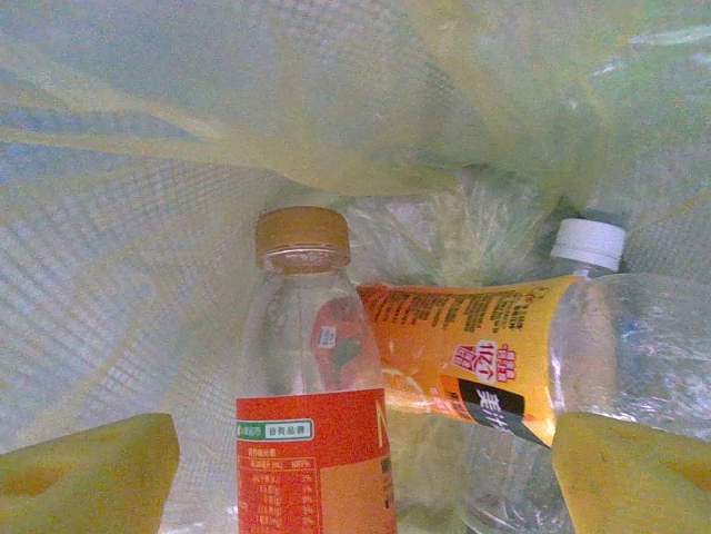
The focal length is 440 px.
Prompt: What distance is the spot at column 258, row 474 from the camera at?
Response: Around 14.2 centimetres.

Prompt: From this vantage point, how far off is the spot at column 211, row 417?
Response: Looks like 18.2 centimetres.

Prompt: what depth is the spot at column 93, row 438 at
Response: Around 7.6 centimetres.

Prompt: I'd like to know which is nearer the camera: the spot at column 418, row 378 or the spot at column 411, row 504.
Response: Pretty sure it's the spot at column 418, row 378.

Prompt: How far back from the lens is the spot at column 269, row 195?
Response: Around 17.4 centimetres.

Prompt: Given 40 centimetres, is the spot at column 329, row 279 nearer the camera than that? Yes or no?
Response: yes

